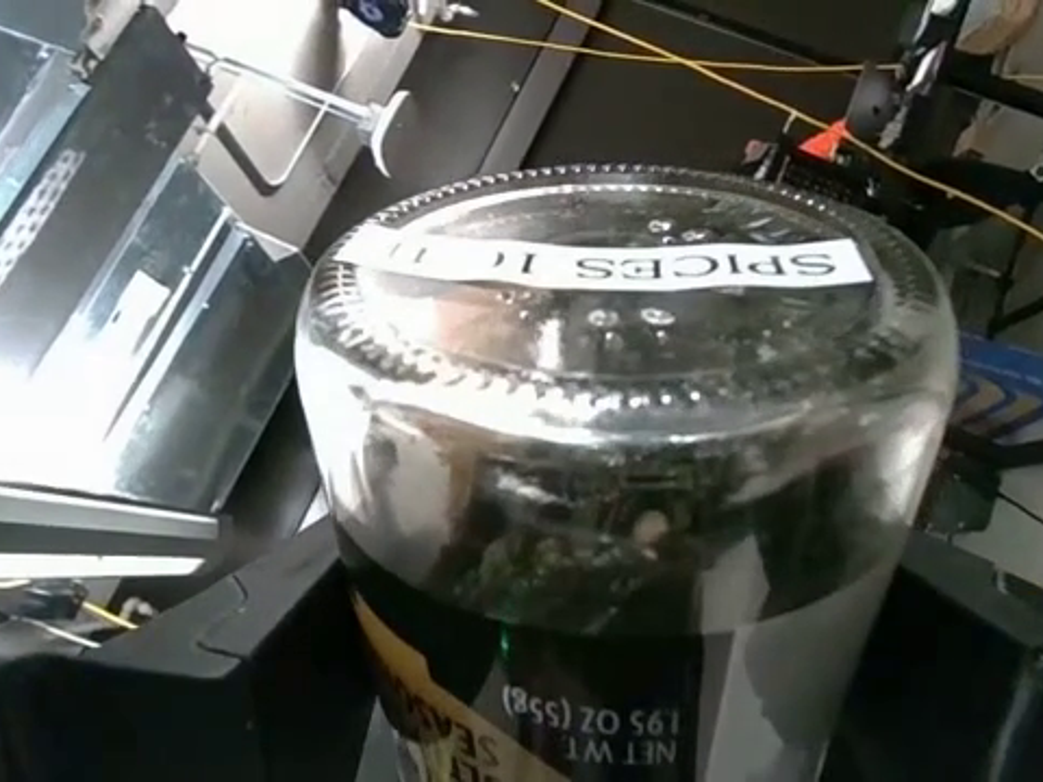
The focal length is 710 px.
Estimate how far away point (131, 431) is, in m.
2.347
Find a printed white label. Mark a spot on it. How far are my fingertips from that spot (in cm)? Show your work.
Where the fingertips would meet: pixel (601, 513), depth: about 10.9 cm
Printed white label: pixel (820, 263), depth: about 7.5 cm
Forward = object depth - fingertip depth = 7.5 - 10.9 = -3.4 cm
Right of the fingertips: about 2.0 cm
Down from the fingertips: about -3.2 cm
Straight-line distance = sqrt(forward^2 + right^2 + down^2) = sqrt((-3.4)^2 + 2.0^2 + (-3.2)^2) = 5.1 cm
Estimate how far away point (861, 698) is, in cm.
8.2
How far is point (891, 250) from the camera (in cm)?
7.6
